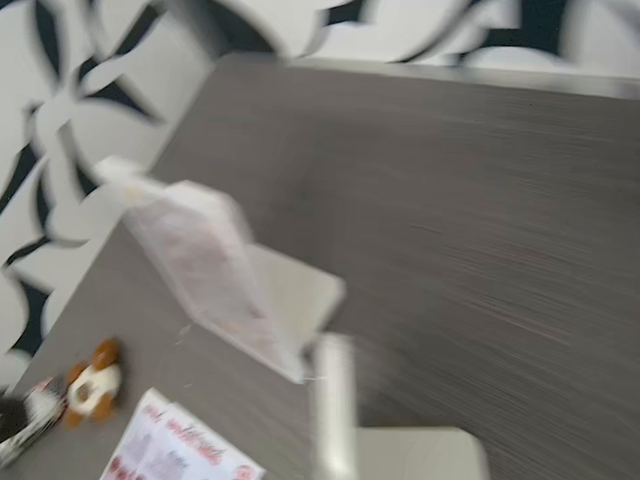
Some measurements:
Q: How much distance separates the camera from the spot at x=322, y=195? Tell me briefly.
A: Roughly 551 mm.
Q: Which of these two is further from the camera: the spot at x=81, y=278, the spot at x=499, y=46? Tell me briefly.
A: The spot at x=81, y=278, I'd say.
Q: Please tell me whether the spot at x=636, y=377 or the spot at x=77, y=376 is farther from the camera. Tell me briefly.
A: Probably the spot at x=77, y=376.
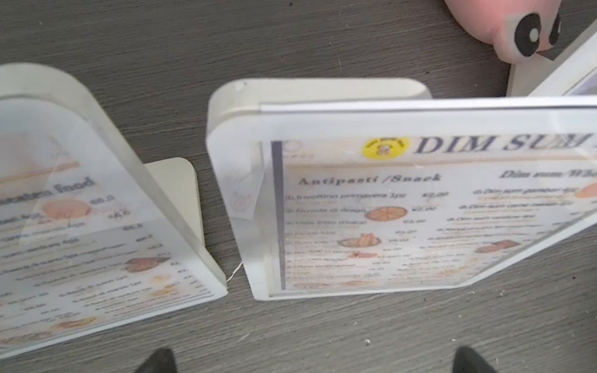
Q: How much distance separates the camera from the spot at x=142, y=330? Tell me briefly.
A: Roughly 270 mm.
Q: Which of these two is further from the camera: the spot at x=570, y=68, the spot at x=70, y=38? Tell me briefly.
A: The spot at x=70, y=38, I'd say.
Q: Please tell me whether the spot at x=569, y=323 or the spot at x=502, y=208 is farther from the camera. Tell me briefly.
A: Probably the spot at x=569, y=323.
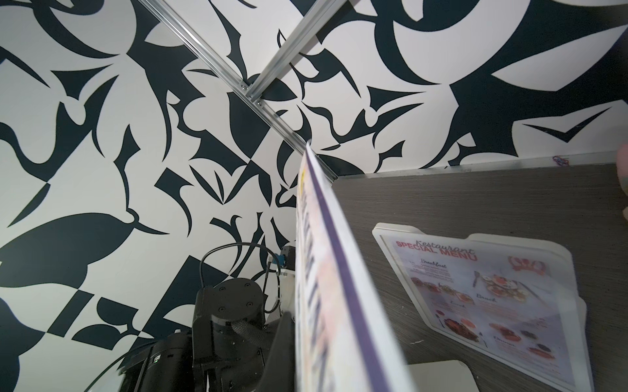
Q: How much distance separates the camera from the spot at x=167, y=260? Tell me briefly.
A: Roughly 605 mm.
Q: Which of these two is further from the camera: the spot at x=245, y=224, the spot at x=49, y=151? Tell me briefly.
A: The spot at x=245, y=224, I'd say.
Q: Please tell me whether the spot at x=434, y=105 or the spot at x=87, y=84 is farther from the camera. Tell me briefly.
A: Probably the spot at x=87, y=84.
